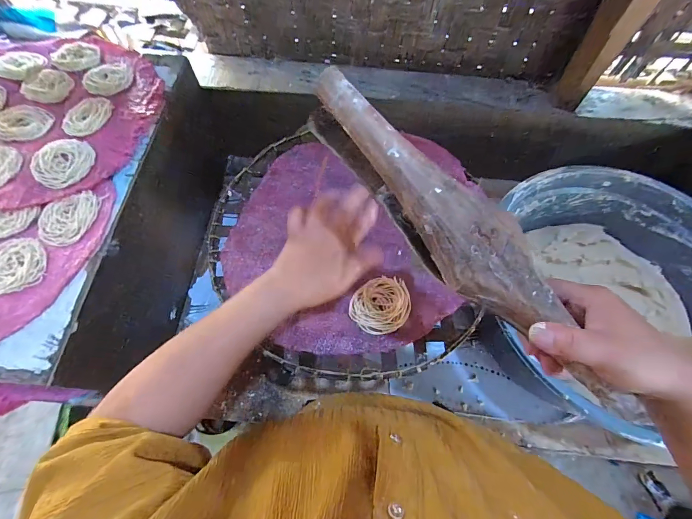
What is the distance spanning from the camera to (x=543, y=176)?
568mm

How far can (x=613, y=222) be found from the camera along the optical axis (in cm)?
63.8

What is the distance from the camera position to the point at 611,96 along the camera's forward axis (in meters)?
0.75

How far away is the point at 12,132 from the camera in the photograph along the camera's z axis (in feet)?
1.55

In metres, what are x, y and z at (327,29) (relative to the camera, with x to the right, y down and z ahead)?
(-0.038, -0.478, 0.707)

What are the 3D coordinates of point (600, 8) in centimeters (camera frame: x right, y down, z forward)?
(45.3, -44.7, 60.5)

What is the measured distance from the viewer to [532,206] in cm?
61.5

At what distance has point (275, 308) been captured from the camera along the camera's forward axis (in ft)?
1.12

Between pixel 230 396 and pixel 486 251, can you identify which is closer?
pixel 486 251

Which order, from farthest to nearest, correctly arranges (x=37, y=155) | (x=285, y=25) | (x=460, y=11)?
(x=285, y=25), (x=460, y=11), (x=37, y=155)

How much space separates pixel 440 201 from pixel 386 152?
0.05 metres

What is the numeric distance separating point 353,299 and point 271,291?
119mm

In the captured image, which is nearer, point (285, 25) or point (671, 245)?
point (671, 245)

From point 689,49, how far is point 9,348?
123.2 cm

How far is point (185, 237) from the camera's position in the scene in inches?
24.09

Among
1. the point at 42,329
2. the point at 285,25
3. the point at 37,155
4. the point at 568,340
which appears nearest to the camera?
the point at 568,340

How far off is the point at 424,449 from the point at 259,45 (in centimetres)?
84.6

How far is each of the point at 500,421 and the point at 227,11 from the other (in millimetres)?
932

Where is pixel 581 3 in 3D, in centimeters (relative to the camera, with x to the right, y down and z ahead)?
(42.6, -46.5, 61.6)

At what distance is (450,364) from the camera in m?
0.60

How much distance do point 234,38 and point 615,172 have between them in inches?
31.53

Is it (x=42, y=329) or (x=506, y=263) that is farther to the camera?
(x=42, y=329)

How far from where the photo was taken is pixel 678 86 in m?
0.77
